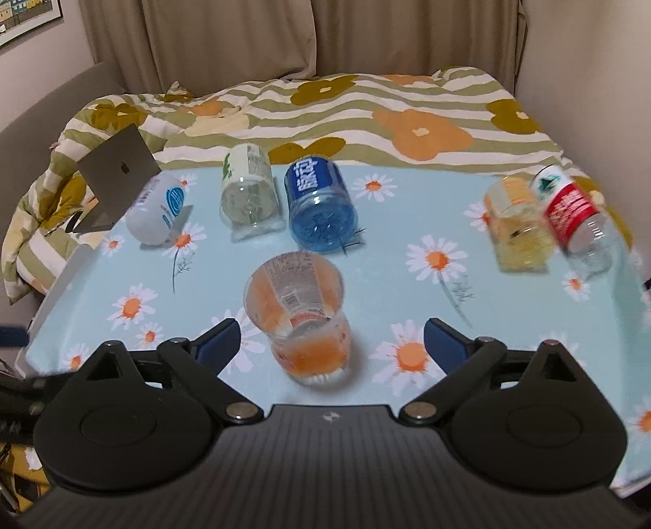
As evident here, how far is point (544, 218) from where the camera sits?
233mm

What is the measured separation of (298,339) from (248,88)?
1.32m

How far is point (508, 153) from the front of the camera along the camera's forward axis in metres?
0.69

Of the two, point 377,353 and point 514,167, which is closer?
point 377,353

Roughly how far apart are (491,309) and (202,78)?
5.538 ft

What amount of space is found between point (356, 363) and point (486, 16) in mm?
1520

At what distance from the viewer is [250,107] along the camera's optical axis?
3.303ft

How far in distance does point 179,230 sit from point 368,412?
356mm

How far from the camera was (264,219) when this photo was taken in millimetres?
329

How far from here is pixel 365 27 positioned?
3.602 ft

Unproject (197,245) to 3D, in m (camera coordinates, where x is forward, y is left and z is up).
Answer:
(0.328, 0.152, 0.010)

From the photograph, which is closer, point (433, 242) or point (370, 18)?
point (433, 242)

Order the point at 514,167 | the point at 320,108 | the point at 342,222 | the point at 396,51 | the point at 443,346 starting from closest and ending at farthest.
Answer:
1. the point at 443,346
2. the point at 342,222
3. the point at 514,167
4. the point at 320,108
5. the point at 396,51

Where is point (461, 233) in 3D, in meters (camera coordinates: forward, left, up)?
(0.302, -0.140, 0.021)

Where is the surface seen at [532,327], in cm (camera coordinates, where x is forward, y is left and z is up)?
(22.2, -18.2, -6.6)

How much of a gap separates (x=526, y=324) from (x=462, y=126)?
2.515ft

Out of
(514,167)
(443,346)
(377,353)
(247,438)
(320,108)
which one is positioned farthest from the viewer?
(320,108)

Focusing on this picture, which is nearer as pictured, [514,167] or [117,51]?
[514,167]

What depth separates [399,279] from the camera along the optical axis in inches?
10.73

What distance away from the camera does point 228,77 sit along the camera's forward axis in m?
1.29

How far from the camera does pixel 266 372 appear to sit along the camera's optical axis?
0.23m

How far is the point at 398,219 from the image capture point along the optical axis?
324 mm

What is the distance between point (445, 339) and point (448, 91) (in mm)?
1195
